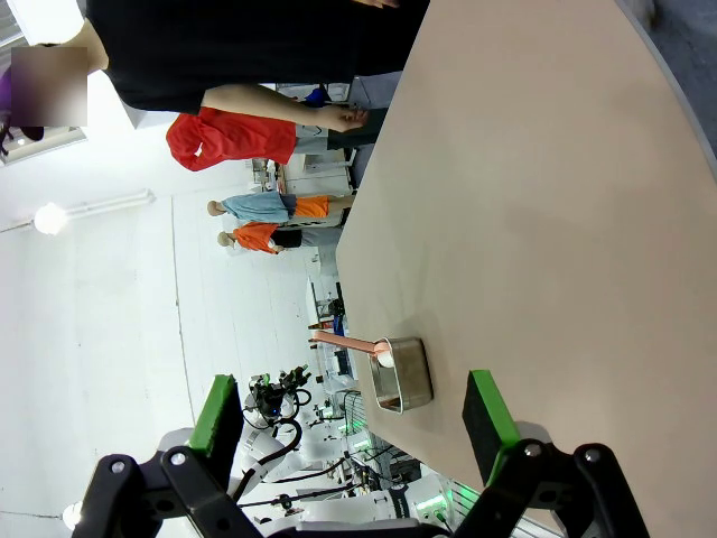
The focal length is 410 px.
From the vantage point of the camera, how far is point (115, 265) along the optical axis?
4872mm

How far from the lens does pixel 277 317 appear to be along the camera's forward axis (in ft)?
17.934

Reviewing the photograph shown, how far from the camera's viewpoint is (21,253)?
4.369 metres

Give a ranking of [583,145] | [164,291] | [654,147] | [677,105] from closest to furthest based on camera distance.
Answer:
[677,105] → [654,147] → [583,145] → [164,291]

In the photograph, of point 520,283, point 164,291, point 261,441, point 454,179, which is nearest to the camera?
point 520,283

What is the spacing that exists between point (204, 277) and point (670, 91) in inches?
223.86

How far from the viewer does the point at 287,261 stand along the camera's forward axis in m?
5.755

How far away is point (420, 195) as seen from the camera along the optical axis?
21.89 inches

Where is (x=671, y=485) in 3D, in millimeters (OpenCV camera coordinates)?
(203, 137, 183)

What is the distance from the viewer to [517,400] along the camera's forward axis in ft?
1.239

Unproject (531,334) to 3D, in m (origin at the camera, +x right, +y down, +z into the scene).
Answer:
(0.155, 0.053, 0.345)

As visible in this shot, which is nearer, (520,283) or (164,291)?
(520,283)

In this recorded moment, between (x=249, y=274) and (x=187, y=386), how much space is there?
5.784 feet

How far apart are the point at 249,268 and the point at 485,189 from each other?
5.454m

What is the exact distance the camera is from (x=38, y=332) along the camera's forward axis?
418.8cm

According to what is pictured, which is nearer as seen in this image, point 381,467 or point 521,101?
point 521,101

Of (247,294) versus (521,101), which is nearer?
(521,101)

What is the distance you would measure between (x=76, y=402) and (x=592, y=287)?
5640 mm

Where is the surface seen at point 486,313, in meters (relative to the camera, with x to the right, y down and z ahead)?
(0.136, 0.040, 0.423)

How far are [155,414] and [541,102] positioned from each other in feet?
17.597

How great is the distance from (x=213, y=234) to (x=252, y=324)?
4.624ft

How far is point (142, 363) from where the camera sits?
463.5 centimetres

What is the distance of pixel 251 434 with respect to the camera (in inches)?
48.94
